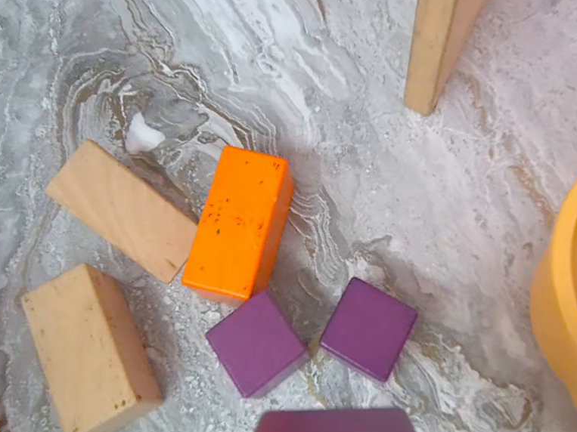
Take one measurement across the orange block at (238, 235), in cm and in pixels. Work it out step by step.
True size ≈ 6.1 cm
Opposite edges: (218, 300), (265, 154)
Size in pixels = √((265 − 218)² + (300 − 154)²) = 153 px
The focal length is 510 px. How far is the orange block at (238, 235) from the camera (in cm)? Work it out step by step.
Depth = focal length × true size / size in pixels = 510 × 6.1 / 153 = 20.3 cm
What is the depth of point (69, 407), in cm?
19.4
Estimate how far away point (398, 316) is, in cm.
19.8
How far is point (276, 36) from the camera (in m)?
0.270
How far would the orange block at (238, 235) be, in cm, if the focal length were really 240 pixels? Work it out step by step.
Depth = focal length × true size / size in pixels = 240 × 6.1 / 153 = 9.6 cm
